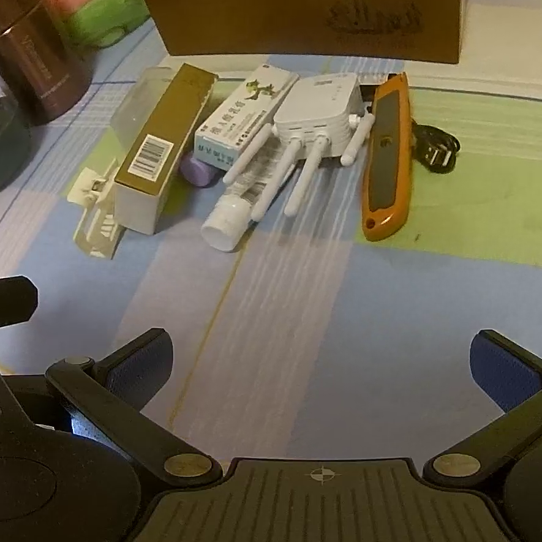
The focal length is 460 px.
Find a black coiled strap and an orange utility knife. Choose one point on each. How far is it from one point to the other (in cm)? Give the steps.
Black coiled strap: at (436, 152), depth ≈ 32.2 cm
Orange utility knife: at (387, 161), depth ≈ 32.0 cm
Gap in the image plane ≈ 3.7 cm
Depth gap = 32.2 − 32.0 = 0.2 cm
Total distance = √(gap in the image plane² + depth gap²) = √(3.7² + 0.2²) = 3.7 cm
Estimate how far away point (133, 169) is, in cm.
30.7
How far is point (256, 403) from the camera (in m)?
0.259
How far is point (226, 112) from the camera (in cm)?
35.3
